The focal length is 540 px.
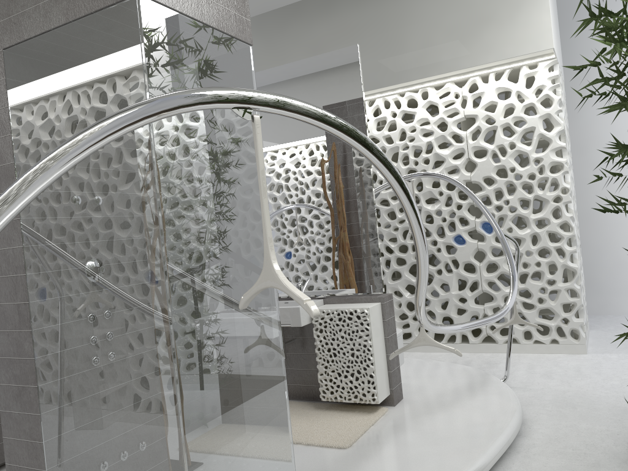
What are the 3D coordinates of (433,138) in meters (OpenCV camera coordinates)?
(1.39, -1.13, 6.33)

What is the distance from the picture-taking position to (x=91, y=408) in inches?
94.6

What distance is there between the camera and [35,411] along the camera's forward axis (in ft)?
8.48

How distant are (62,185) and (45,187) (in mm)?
1189

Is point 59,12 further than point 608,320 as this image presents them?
No

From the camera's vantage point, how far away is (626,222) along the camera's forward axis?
24.4 ft

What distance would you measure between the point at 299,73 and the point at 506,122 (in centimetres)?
262

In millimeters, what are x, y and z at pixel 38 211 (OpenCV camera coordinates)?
(-1268, -112, 2506)

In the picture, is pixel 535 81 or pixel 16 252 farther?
pixel 535 81

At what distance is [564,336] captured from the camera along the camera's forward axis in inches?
242

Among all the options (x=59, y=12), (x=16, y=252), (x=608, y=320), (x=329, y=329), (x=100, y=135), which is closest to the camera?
(x=100, y=135)

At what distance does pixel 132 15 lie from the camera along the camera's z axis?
7.14ft

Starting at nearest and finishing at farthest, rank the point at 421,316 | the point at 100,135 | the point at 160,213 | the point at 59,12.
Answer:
the point at 100,135 → the point at 160,213 → the point at 59,12 → the point at 421,316

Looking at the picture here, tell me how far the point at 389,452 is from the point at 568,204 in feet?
12.4

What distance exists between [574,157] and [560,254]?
1.69 metres

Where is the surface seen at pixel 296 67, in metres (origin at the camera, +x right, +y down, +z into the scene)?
(-0.15, -1.42, 4.58)

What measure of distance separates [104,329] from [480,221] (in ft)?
15.5

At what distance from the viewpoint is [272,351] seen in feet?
9.07

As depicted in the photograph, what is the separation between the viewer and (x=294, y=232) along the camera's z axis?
4665 millimetres

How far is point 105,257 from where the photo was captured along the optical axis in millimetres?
2315

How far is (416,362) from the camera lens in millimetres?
5450

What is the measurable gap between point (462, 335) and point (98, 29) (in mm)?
5647

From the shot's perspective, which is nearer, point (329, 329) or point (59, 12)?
point (59, 12)
